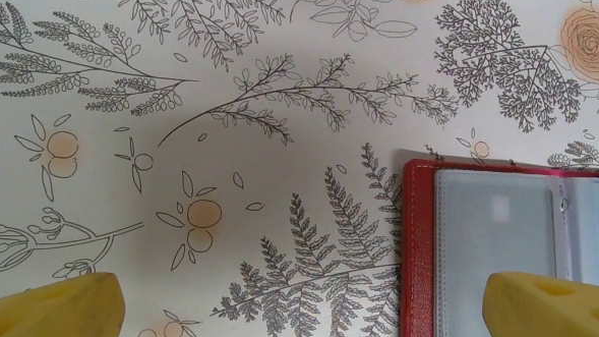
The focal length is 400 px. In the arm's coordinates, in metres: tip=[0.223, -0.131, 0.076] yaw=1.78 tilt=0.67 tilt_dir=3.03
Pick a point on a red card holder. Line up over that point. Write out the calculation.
Red card holder: pixel (419, 206)
Spot straight below the gripper: (277, 260)
Error right in the picture ≈ 0.057 m
Error up in the picture ≈ 0.020 m
Picture right, in the arm's axes = (cos(yaw), sin(yaw)) = (cos(1.78), sin(1.78)) = (-0.208, 0.978)
Picture up, in the arm's axes = (-sin(yaw), cos(yaw)) = (-0.978, -0.208)
Move = error right × picture right + error up × picture up = 0.057 × (-0.208, 0.978) + 0.020 × (-0.978, -0.208) = (-0.031, 0.052) m
Goal = tip + move = (0.223, -0.131) + (-0.031, 0.052) = (0.192, -0.079) m
Distance to move = √((-0.031)² + 0.052²) = 0.061 m
Already lined up (within 0.02 m)? 0.061 ≥ 0.02, so no
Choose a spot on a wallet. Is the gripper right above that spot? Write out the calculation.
Wallet: pixel (477, 221)
Spot straight below the gripper: (277, 260)
Error right in the picture ≈ 0.083 m
Error up in the picture ≈ 0.013 m
Picture right, in the arm's axes = (cos(yaw), sin(yaw)) = (cos(1.78), sin(1.78)) = (-0.208, 0.978)
Picture up, in the arm's axes = (-sin(yaw), cos(yaw)) = (-0.978, -0.208)
Move = error right × picture right + error up × picture up = 0.083 × (-0.208, 0.978) + 0.013 × (-0.978, -0.208) = (-0.030, 0.078) m
Goal = tip + move = (0.223, -0.131) + (-0.030, 0.078) = (0.193, -0.053) m
Distance to move = √((-0.030)² + 0.078²) = 0.084 m
Lined up (within 0.02 m)? 0.084 ≥ 0.02, so no
